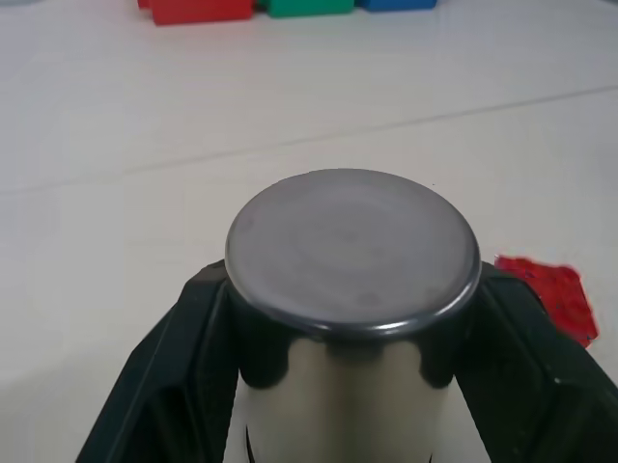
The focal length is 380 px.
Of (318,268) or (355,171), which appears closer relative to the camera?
(318,268)

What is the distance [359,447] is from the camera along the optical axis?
0.076 meters

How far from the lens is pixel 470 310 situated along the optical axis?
0.220 ft

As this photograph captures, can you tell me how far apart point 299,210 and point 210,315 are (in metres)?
0.027

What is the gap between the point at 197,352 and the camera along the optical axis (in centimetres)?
6.1

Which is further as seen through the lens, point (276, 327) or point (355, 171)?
point (355, 171)

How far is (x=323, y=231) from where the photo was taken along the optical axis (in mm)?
73

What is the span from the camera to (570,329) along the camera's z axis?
128 mm

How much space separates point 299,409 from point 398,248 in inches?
1.40

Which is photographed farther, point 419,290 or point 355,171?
point 355,171

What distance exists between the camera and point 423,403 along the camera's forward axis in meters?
0.075

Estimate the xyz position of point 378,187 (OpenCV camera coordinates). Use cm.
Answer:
(1.5, -1.0, 8.3)

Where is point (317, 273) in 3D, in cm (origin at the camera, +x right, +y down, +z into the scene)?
(0.1, 0.7, 6.5)

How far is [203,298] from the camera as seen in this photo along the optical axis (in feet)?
0.236

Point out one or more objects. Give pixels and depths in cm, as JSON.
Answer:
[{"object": "cup", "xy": [352, 290], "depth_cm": 6.3}]

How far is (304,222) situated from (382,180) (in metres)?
0.022

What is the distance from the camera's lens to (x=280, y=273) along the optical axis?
65 mm
